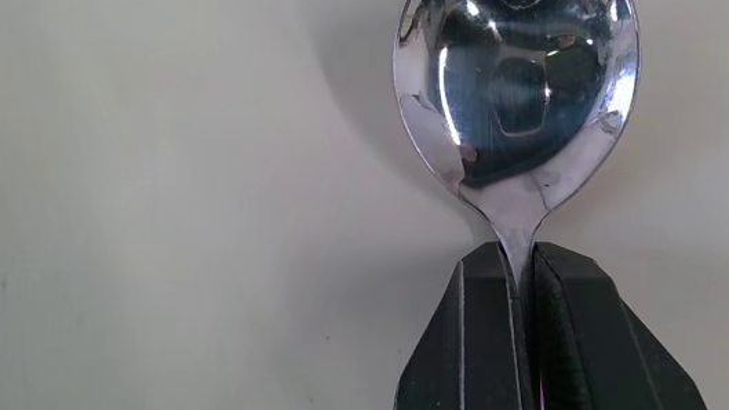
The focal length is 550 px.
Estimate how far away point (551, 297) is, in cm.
7.6
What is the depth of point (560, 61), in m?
0.10
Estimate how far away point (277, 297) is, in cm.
10.8
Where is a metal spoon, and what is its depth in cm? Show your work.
Pixel: (516, 62)
Edges: (398, 33), (609, 151)
Apparent size = √((609 - 398)² + (151 - 33)²) = 242 px
Real size ≈ 4.4 cm
Distance from the camera = focal length · real size / apparent size = 550 · 4.4 / 242 = 10.0 cm
